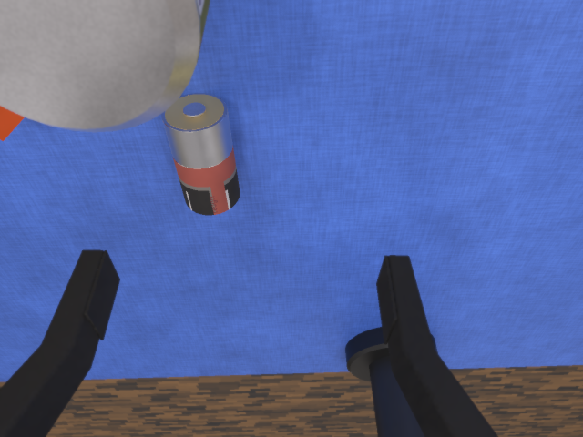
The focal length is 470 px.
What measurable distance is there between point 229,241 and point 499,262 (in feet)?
0.69

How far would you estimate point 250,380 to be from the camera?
8.040 feet

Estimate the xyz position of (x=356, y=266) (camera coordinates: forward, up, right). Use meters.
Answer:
(0.371, -0.037, 0.051)

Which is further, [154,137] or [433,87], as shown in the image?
[154,137]

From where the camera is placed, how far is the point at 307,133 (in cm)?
27.2

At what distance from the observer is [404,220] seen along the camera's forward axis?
331 mm

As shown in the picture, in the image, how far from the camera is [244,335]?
0.45m

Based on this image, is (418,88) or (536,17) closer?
(536,17)

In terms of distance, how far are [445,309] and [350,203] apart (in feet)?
0.56

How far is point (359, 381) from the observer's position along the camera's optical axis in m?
2.49

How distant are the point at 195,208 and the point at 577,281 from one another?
32.3 cm

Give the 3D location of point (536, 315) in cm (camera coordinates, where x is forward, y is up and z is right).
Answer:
(43.6, -8.9, 22.6)

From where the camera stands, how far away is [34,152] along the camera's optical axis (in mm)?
278

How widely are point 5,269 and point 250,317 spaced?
0.655 feet

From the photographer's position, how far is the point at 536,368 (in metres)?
2.41

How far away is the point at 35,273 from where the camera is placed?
0.37m

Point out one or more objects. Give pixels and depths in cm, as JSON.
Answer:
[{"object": "battery", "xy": [203, 152], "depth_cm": 23.9}]

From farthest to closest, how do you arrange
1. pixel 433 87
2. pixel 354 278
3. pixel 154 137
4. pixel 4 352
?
1. pixel 4 352
2. pixel 354 278
3. pixel 154 137
4. pixel 433 87
